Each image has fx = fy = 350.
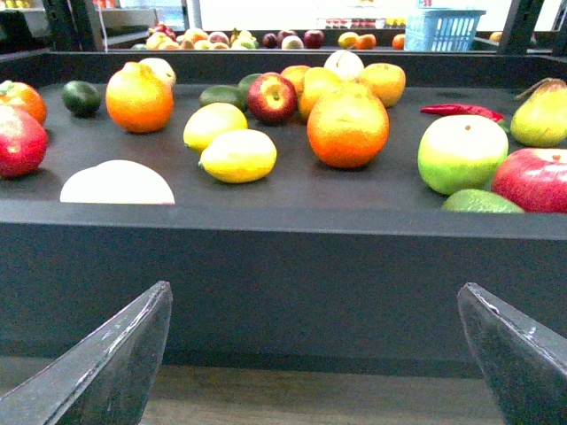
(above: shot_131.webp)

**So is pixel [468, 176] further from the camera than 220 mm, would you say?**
yes

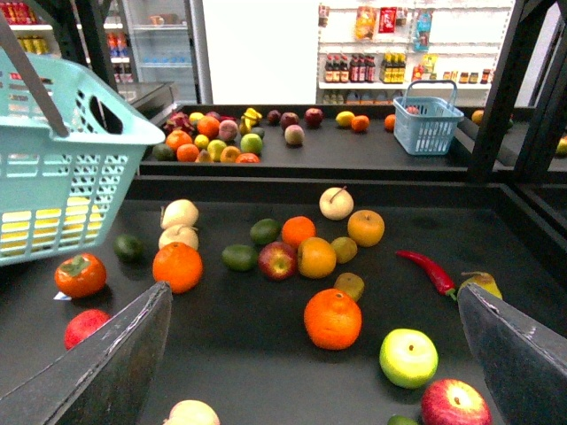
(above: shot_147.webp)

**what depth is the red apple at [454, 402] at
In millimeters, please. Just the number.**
447

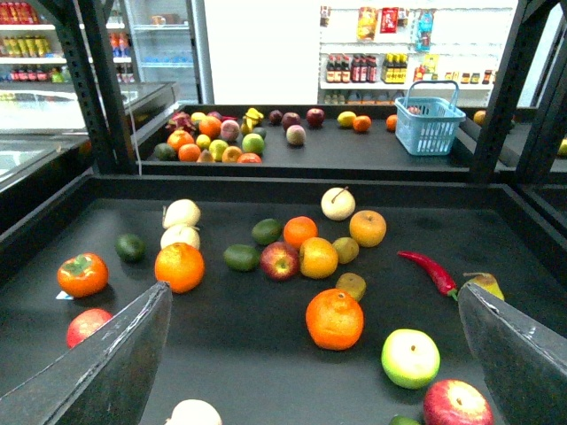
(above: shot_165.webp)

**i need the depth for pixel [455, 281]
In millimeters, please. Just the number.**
745

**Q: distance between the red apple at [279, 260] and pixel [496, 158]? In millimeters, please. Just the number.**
711

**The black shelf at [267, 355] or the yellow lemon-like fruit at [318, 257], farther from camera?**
yellow lemon-like fruit

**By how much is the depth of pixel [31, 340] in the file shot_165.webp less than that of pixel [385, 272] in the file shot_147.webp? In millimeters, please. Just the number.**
146

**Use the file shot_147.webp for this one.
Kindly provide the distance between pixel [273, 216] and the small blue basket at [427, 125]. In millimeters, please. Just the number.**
794

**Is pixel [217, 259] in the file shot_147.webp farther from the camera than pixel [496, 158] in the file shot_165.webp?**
no

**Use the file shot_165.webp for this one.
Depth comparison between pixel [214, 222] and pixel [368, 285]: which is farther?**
pixel [214, 222]

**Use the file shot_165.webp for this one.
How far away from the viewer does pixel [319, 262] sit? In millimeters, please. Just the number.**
719

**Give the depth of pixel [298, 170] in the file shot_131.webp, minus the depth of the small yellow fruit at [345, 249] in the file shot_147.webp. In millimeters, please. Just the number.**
-382

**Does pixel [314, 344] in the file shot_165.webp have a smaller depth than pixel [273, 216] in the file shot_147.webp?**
yes

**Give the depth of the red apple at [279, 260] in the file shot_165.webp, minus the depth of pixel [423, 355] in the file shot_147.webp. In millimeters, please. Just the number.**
202

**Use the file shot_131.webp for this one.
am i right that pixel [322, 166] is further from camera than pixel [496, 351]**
yes

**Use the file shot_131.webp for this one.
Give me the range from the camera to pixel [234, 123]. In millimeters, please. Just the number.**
447

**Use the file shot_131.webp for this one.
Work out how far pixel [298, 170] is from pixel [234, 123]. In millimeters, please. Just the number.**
111

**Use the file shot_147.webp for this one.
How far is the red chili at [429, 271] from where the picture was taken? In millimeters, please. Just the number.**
741

